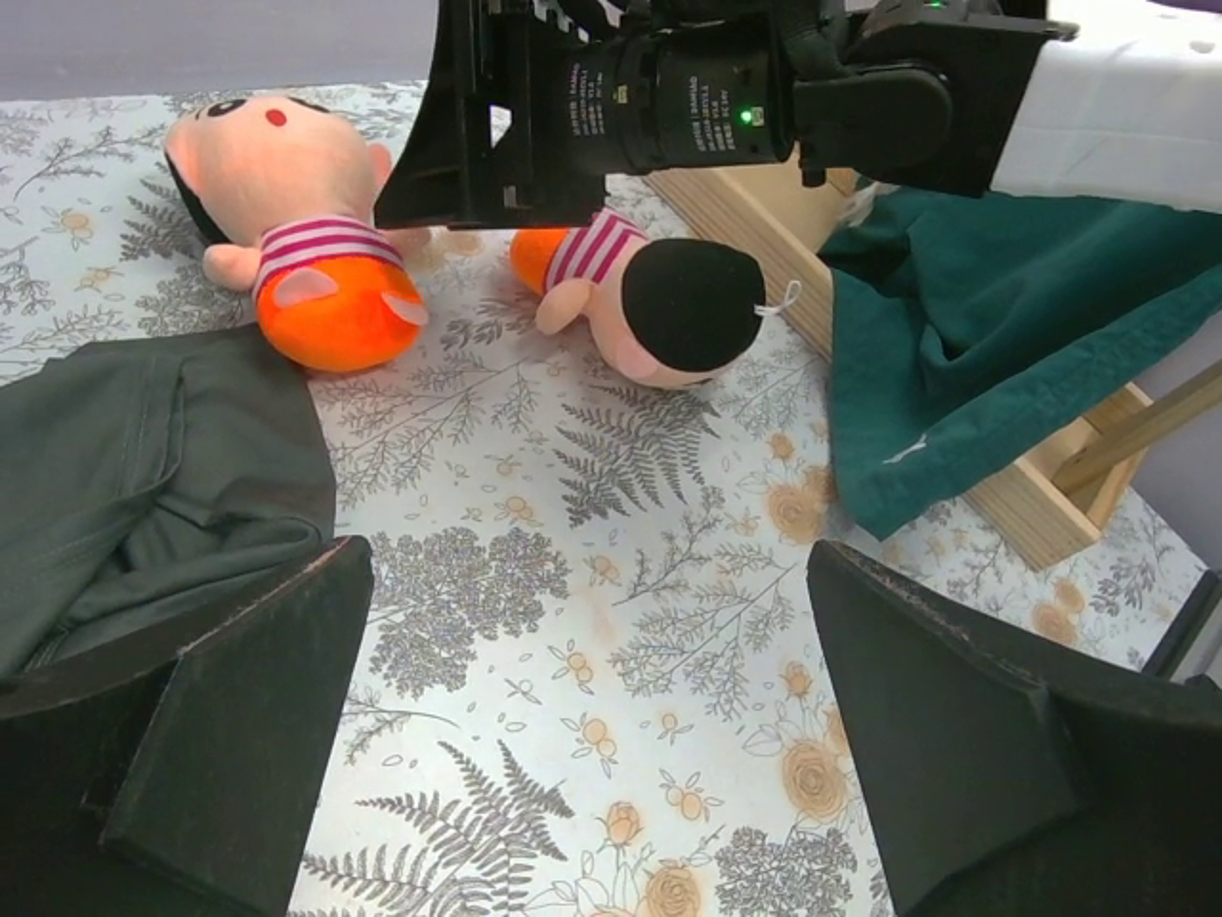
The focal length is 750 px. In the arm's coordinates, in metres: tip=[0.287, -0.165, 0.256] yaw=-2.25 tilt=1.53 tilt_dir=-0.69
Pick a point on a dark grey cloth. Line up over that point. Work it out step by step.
Dark grey cloth: pixel (167, 476)
Going straight down, the gripper lands at: (397, 811)
Gap right in the picture ≈ -0.134 m
Gap up in the picture ≈ 0.129 m
Picture right, in the arm's axes = (cos(yaw), sin(yaw)) = (cos(-2.25), sin(-2.25)) = (-0.628, -0.778)
Picture up, in the arm's axes = (-sin(yaw), cos(yaw)) = (0.778, -0.628)
Move = gap right · picture right + gap up · picture up = -0.134 · (-0.628, -0.778) + 0.129 · (0.778, -0.628) = (0.185, 0.023) m
Goal = tip + move = (0.287, -0.165) + (0.185, 0.023) = (0.472, -0.142) m
Length of the move = √(0.185² + 0.023²) = 0.186 m
Lined up to begin with (within 0.02 m)? 0.186 ≥ 0.02, so no
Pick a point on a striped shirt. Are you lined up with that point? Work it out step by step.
Striped shirt: pixel (587, 253)
Going straight down, the gripper lands at: (397, 811)
Gap right in the picture ≈ 0.052 m
Gap up in the picture ≈ 0.314 m
Picture right, in the arm's axes = (cos(yaw), sin(yaw)) = (cos(-2.25), sin(-2.25)) = (-0.628, -0.778)
Picture up, in the arm's axes = (-sin(yaw), cos(yaw)) = (0.778, -0.628)
Move = gap right · picture right + gap up · picture up = 0.052 · (-0.628, -0.778) + 0.314 · (0.778, -0.628) = (0.212, -0.238) m
Goal = tip + move = (0.287, -0.165) + (0.212, -0.238) = (0.499, -0.403) m
Length of the move = √(0.212² + (-0.238)²) = 0.319 m
Lined up (within 0.02 m)? 0.319 ≥ 0.02, so no
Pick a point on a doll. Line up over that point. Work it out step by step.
Doll: pixel (277, 180)
Going straight down, the gripper lands at: (397, 811)
Gap right in the picture ≈ -0.124 m
Gap up in the picture ≈ 0.274 m
Picture right, in the arm's axes = (cos(yaw), sin(yaw)) = (cos(-2.25), sin(-2.25)) = (-0.628, -0.778)
Picture up, in the arm's axes = (-sin(yaw), cos(yaw)) = (0.778, -0.628)
Move = gap right · picture right + gap up · picture up = -0.124 · (-0.628, -0.778) + 0.274 · (0.778, -0.628) = (0.291, -0.076) m
Goal = tip + move = (0.287, -0.165) + (0.291, -0.076) = (0.578, -0.241) m
Length of the move = √(0.291² + (-0.076)²) = 0.301 m
Lined up to begin with (within 0.02 m)? 0.301 ≥ 0.02, so no
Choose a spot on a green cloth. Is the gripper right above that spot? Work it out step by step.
Green cloth: pixel (995, 314)
Going straight down, the gripper lands at: (397, 811)
Gap right in the picture ≈ 0.313 m
Gap up in the picture ≈ 0.299 m
Picture right, in the arm's axes = (cos(yaw), sin(yaw)) = (cos(-2.25), sin(-2.25)) = (-0.628, -0.778)
Picture up, in the arm's axes = (-sin(yaw), cos(yaw)) = (0.778, -0.628)
Move = gap right · picture right + gap up · picture up = 0.313 · (-0.628, -0.778) + 0.299 · (0.778, -0.628) = (0.036, -0.431) m
Goal = tip + move = (0.287, -0.165) + (0.036, -0.431) = (0.323, -0.596) m
Length of the move = √(0.036² + (-0.431)²) = 0.433 m
Lined up (within 0.02 m)? 0.433 ≥ 0.02, so no
